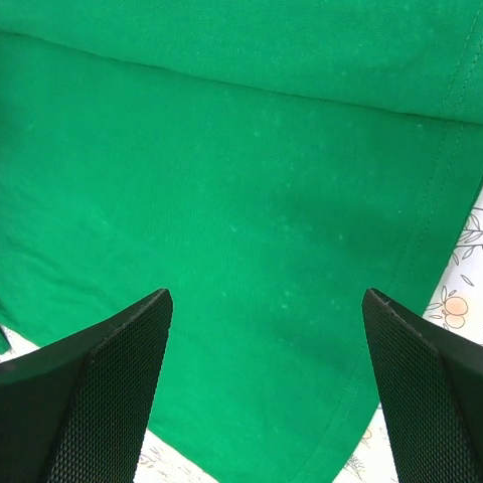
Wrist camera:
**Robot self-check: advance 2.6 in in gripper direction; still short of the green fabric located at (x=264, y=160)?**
yes

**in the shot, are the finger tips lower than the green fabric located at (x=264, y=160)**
yes

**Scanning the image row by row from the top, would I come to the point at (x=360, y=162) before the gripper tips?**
yes

